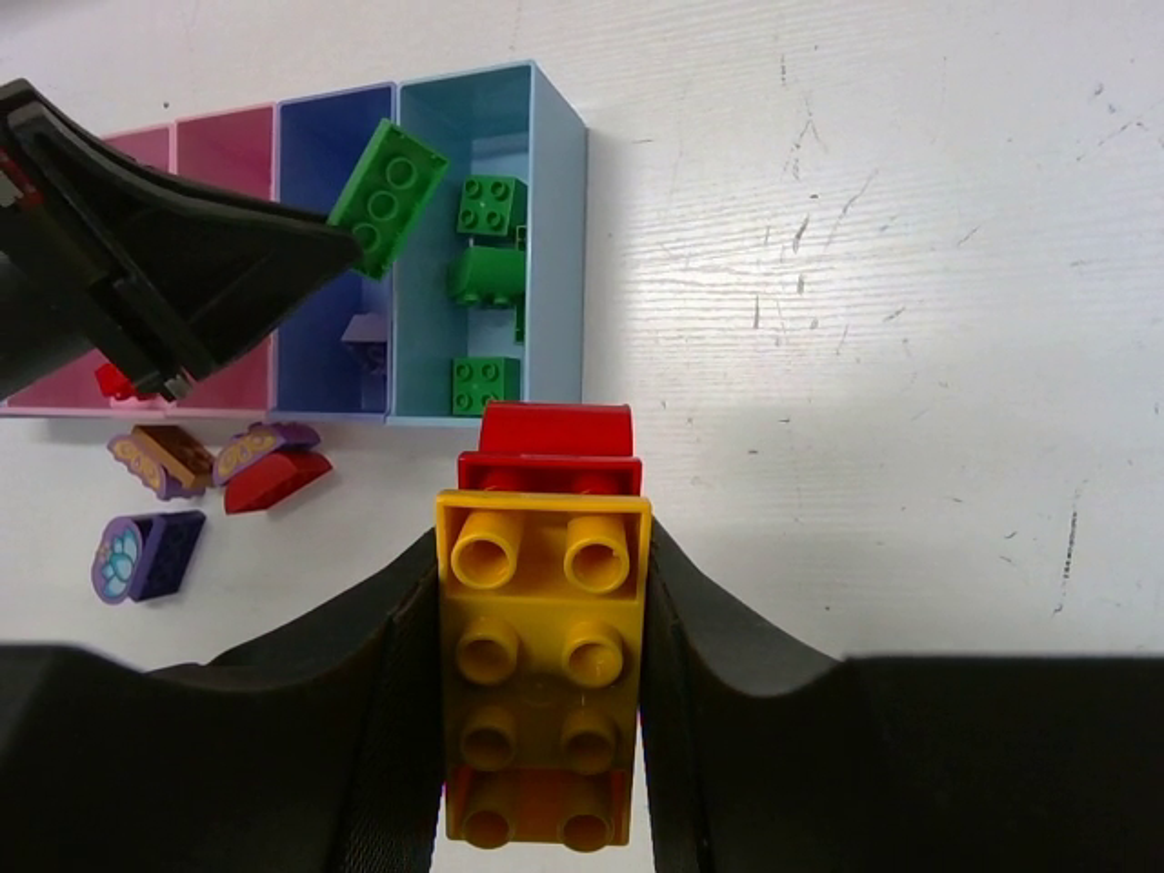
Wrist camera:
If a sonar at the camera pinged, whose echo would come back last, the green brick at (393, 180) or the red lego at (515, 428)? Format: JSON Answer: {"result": "the green brick"}
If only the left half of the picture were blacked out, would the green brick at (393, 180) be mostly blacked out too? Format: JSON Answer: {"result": "yes"}
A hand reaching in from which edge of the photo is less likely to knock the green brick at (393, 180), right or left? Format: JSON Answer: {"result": "right"}
